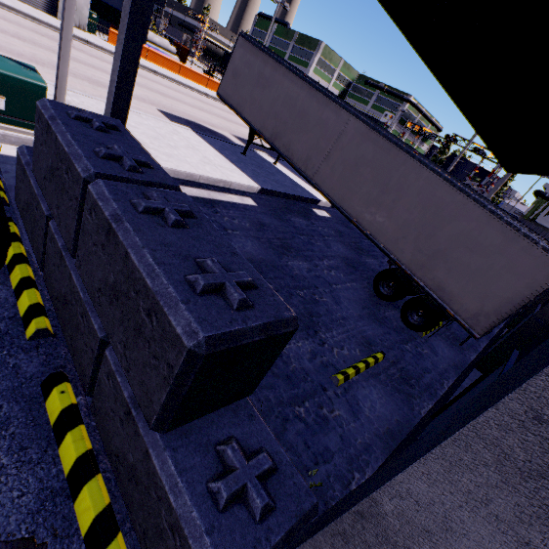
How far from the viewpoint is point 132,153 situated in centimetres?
349

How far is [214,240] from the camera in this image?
2.73 metres

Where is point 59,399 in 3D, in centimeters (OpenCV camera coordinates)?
(-195, 113, 272)

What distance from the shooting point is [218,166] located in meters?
11.3

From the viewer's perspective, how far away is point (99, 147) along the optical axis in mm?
3196

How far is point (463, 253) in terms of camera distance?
887 cm

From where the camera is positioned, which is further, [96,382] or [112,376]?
[96,382]

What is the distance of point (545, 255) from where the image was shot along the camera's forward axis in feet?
25.4

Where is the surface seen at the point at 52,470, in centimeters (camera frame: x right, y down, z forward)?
(-180, 159, 241)

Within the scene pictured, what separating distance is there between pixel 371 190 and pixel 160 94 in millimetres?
15887

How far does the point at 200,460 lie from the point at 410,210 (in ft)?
31.1

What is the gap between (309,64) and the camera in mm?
70095

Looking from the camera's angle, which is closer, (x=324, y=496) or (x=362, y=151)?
(x=324, y=496)

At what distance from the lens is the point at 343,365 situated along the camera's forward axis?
22.3ft

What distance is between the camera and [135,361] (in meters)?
2.20

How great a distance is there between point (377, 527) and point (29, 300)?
12.8 ft

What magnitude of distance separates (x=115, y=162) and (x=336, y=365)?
555 centimetres

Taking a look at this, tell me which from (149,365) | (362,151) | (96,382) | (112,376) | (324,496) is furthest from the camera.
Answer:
(362,151)

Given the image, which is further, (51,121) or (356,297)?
(356,297)

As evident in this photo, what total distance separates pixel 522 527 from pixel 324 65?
8605cm

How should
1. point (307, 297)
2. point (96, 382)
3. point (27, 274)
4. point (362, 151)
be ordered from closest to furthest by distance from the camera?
point (96, 382)
point (27, 274)
point (307, 297)
point (362, 151)

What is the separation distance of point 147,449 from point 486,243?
30.6 feet

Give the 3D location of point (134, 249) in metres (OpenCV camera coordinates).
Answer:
(-0.99, -0.17, 2.17)
